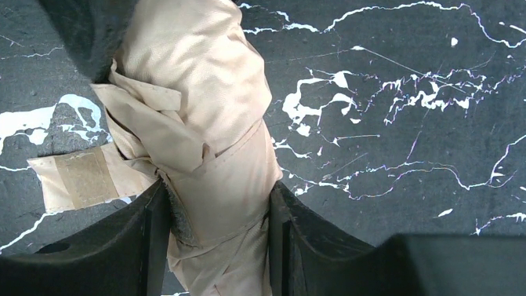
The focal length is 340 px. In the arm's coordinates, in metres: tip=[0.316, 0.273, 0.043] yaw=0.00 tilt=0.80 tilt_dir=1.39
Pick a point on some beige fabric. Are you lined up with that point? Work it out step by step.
Beige fabric: at (184, 98)
Going straight down, the gripper lands at: (219, 185)
Offset right in the picture ≈ -0.016 m
Offset up in the picture ≈ 0.036 m
Picture right, in the arm's axes = (cos(yaw), sin(yaw)) = (cos(0.00), sin(0.00)) = (1.000, 0.000)
Picture up, in the arm's axes = (-sin(yaw), cos(yaw)) = (0.000, 1.000)
Move = offset right · picture right + offset up · picture up = -0.016 · (1.000, 0.000) + 0.036 · (0.000, 1.000) = (-0.016, 0.036) m
Goal = tip + move = (0.316, 0.273) + (-0.016, 0.036) = (0.300, 0.309) m
Distance to move = √((-0.016)² + 0.036²) = 0.039 m
Lined up (within 0.02 m)? 0.039 ≥ 0.02, so no
